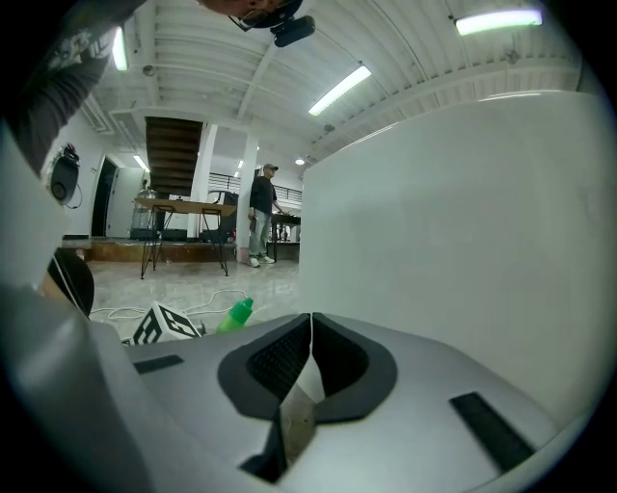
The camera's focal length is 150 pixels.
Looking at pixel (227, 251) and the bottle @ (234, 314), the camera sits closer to the bottle @ (234, 314).
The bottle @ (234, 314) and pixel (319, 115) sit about 3.51 meters from each other.
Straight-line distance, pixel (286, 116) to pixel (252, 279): 3.19 meters.
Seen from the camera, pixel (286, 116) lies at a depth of 2.46 meters.
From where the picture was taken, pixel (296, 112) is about 2.35 meters away.
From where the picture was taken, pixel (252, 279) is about 1.43 meters away.
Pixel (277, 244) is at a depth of 2.69 meters.
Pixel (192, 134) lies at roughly 2.26 meters from the camera.
